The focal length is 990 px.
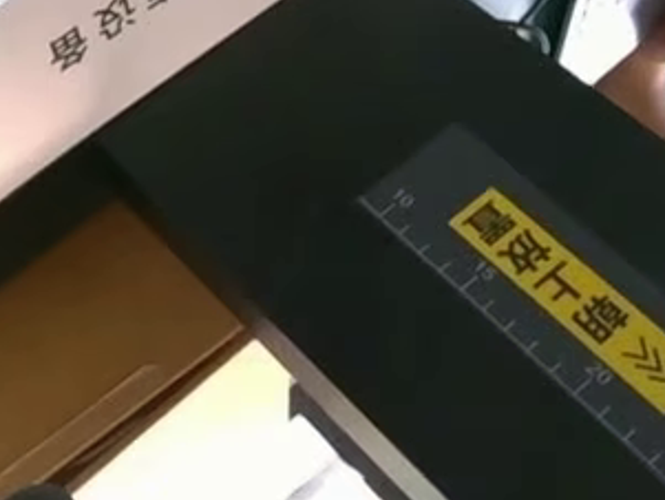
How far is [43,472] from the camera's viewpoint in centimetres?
35.9

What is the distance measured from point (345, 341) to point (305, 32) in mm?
129

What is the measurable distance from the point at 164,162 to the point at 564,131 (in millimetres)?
141

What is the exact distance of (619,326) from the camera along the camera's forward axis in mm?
326

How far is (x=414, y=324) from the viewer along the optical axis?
12.97 inches

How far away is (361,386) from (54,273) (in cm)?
14.3

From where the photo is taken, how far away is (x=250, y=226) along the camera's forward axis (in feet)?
1.145

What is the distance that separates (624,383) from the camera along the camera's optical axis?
31.7cm

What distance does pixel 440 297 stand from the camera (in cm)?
33.3

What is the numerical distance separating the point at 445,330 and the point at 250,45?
0.452 feet

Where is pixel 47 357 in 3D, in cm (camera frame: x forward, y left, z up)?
(37.5, 11.2, -4.2)

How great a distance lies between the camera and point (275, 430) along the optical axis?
1.627 ft

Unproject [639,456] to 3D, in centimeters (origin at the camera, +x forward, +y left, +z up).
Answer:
(30.7, -9.0, -6.2)

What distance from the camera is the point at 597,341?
324 mm

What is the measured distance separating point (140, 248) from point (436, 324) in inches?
5.13

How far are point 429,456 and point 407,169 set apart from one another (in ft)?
0.337

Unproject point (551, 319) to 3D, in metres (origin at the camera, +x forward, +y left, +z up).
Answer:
(0.328, -0.068, -0.023)

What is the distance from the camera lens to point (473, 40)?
0.380 metres
